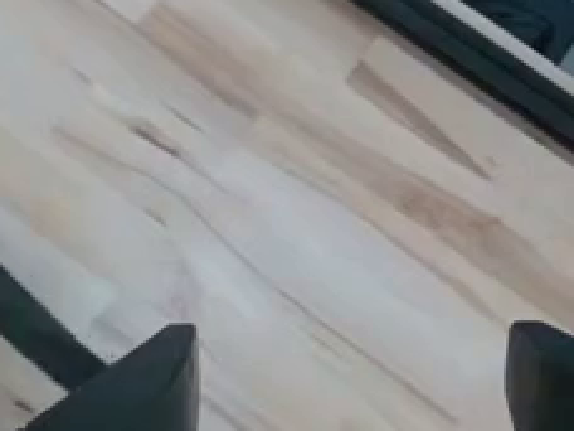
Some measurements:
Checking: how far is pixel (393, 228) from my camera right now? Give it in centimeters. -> About 46.0 cm
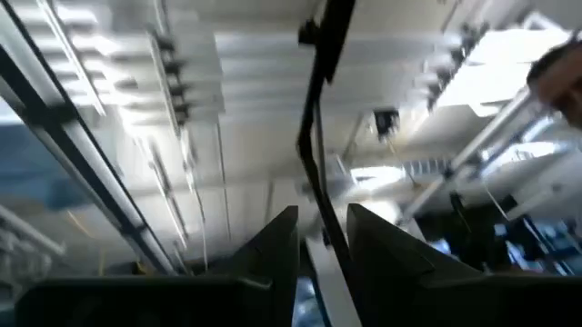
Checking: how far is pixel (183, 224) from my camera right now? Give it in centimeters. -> About 202.6 cm
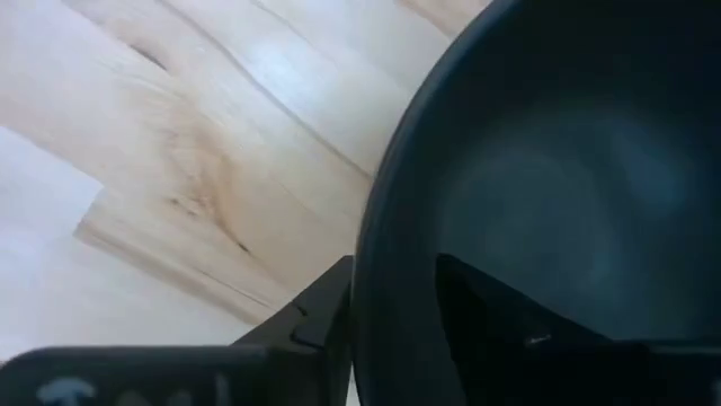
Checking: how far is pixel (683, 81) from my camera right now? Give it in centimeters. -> About 12.2 cm
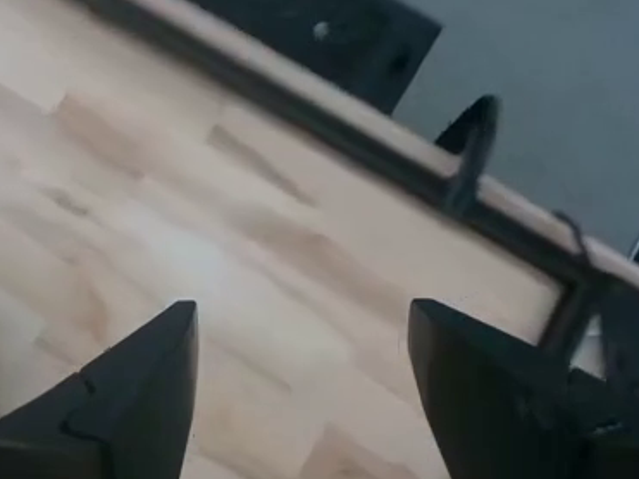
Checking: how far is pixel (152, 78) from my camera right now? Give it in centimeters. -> About 43.8 cm
